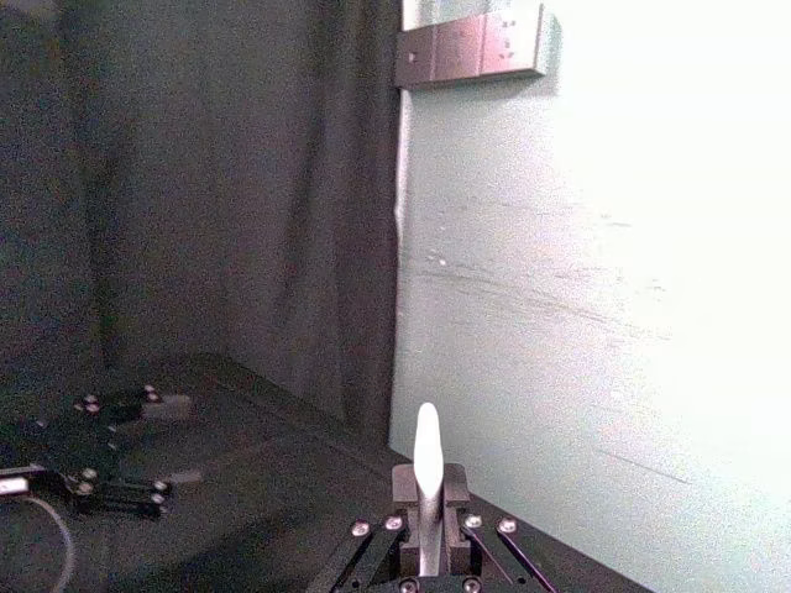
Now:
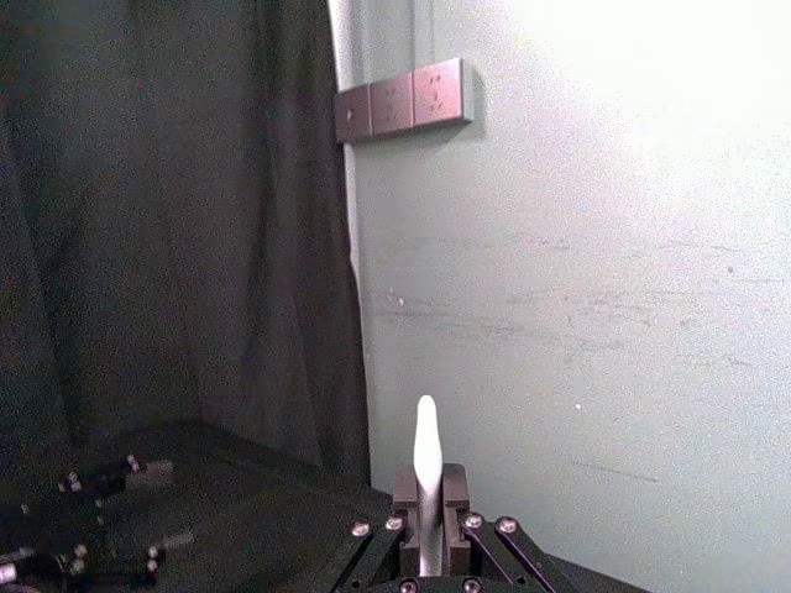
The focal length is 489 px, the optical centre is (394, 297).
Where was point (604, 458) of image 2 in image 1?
[635, 452]
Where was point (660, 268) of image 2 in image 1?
[732, 258]
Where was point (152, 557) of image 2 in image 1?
[158, 490]
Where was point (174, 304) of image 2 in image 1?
[213, 239]
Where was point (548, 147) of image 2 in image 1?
[624, 111]
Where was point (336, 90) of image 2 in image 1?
[401, 29]
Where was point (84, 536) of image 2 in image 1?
[94, 459]
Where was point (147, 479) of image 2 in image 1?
[163, 411]
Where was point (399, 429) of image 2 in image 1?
[424, 391]
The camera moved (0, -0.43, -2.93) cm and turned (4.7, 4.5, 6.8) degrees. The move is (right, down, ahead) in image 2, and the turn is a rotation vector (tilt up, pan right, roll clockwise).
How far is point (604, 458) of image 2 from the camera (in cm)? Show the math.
In image 1: (635, 452)
Lens distortion: small
Corrected for the turn = (635, 452) rotated by (-4.7, -4.5, -6.8) degrees = (613, 463)
Disparity in x = 613 - 604 = 9 px, too small to triangulate
Depth ≈ 70.6 cm
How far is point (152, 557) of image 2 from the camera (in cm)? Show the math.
In image 1: (158, 490)
Lens distortion: small
Corrected for the turn = (158, 490) rotated by (-4.7, -4.5, -6.8) degrees = (127, 579)
Disparity in x = 127 - 152 = -25 px
Pixels from centre = 127 - 394 = -267 px
Depth = (focal length * move right - pixels from centre * move ahead) / disparity = (489 * 0 - (-267) * (-2.93)) / (-25) = (0 - 782.31) / (-25) = -782.31 / (-25) = 31.3 cm
